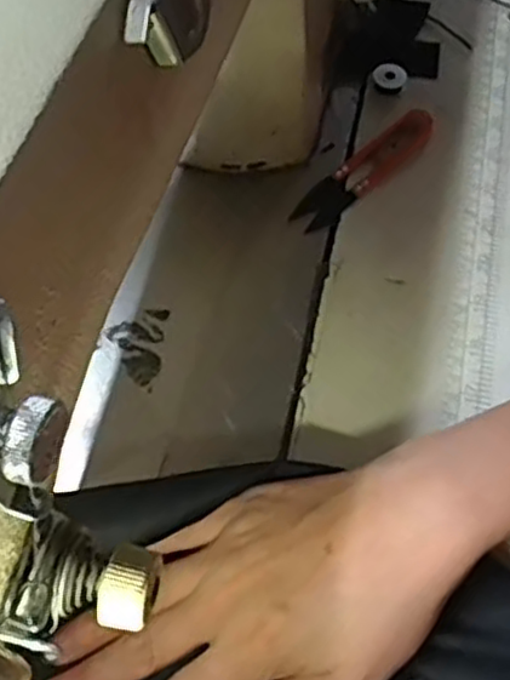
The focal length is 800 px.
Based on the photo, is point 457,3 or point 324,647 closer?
point 324,647

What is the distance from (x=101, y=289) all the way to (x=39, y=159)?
4.2 centimetres

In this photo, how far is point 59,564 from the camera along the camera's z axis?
210mm

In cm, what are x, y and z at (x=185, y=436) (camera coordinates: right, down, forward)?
(-3.2, 4.5, 37.8)

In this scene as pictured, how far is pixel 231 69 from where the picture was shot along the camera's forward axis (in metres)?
0.39

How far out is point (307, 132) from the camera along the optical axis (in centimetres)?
44.1

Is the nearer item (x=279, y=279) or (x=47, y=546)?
(x=47, y=546)

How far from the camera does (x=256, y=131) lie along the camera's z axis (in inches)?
16.62

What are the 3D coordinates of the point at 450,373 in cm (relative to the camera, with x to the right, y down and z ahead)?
(9.5, 1.6, 39.0)

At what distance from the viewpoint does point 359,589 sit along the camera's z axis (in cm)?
29.0

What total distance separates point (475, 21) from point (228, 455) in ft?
1.06

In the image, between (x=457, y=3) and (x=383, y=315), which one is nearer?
(x=383, y=315)

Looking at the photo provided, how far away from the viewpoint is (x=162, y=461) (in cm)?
37.2

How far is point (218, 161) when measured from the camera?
445 mm

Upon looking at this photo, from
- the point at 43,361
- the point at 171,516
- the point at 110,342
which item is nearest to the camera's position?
the point at 43,361

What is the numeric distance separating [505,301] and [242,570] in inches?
7.68

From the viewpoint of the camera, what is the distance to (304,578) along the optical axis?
0.979 ft

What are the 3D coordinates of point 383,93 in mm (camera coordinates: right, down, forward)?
(77, -148, 468)

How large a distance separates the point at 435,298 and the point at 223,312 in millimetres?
109

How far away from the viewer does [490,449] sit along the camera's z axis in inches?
11.96

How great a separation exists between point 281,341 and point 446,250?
0.10 metres

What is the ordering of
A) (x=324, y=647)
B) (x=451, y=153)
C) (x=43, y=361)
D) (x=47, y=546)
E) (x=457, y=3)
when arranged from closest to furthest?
(x=43, y=361)
(x=47, y=546)
(x=324, y=647)
(x=451, y=153)
(x=457, y=3)

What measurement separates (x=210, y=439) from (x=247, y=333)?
59mm
